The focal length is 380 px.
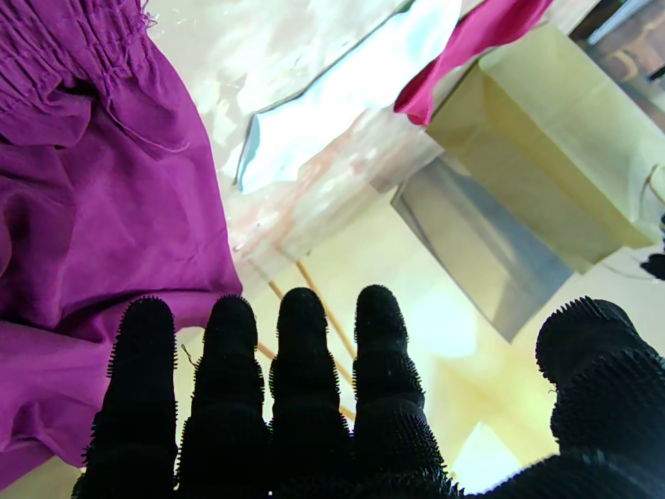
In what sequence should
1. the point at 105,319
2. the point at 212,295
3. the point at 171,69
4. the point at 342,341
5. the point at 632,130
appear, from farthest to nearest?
the point at 342,341, the point at 632,130, the point at 212,295, the point at 105,319, the point at 171,69

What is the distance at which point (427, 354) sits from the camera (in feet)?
2.338

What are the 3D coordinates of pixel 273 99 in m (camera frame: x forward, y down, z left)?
(0.196, -0.078, 0.031)

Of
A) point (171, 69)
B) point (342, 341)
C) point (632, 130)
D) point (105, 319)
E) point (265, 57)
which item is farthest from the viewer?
point (342, 341)

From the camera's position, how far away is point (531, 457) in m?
0.697

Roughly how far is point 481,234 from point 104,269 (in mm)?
778

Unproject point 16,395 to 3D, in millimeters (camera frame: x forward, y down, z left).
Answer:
(235, 96, 208)

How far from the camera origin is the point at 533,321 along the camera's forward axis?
808 millimetres

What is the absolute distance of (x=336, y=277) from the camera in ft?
2.290

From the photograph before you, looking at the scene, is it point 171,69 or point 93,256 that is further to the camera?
point 93,256

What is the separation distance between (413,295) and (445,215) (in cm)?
19.7

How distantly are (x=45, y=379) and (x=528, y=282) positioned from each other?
85.5cm

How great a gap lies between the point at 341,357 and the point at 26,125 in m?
0.610

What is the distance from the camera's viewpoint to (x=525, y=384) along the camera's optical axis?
75.3cm

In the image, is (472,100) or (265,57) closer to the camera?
(265,57)

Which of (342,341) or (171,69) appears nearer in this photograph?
(171,69)

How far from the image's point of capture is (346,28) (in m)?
0.192

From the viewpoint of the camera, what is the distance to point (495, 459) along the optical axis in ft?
2.221

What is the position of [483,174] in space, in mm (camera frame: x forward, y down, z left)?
(496, -96, -192)

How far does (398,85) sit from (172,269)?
223 millimetres

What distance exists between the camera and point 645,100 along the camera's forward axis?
1.515 metres

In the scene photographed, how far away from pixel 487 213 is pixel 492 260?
10.9cm

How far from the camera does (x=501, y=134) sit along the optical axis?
446 millimetres
